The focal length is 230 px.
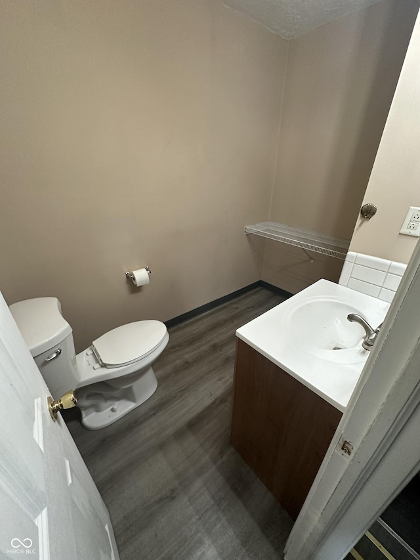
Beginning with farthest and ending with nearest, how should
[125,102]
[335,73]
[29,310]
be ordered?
[335,73] → [125,102] → [29,310]

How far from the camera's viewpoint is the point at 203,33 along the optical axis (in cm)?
141

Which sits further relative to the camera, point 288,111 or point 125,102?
point 288,111

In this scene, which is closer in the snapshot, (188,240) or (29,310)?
(29,310)

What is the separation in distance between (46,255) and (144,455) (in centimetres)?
124

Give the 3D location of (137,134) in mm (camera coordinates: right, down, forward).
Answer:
(-447, -899, 1396)

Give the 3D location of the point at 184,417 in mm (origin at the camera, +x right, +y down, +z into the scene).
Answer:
(-157, 854, 1409)

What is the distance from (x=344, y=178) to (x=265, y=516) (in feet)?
7.27

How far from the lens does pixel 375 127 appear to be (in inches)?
62.7

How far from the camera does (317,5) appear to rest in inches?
56.4

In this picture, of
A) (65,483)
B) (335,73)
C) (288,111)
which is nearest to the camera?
(65,483)

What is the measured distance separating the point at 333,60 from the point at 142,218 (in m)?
1.81

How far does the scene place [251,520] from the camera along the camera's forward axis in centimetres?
100

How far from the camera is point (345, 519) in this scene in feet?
1.96

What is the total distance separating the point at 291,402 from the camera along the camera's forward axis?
2.63 ft

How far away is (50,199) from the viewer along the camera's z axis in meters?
1.23

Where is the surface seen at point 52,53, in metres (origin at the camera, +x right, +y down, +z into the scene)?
(-0.73, -1.04, 1.04)

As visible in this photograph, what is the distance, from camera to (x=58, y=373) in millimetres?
1035

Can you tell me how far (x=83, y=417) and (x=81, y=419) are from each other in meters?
0.04

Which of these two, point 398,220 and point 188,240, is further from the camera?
point 188,240

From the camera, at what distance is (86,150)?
49.8 inches

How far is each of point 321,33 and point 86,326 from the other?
2727 mm

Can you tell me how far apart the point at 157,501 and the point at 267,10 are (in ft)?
9.49
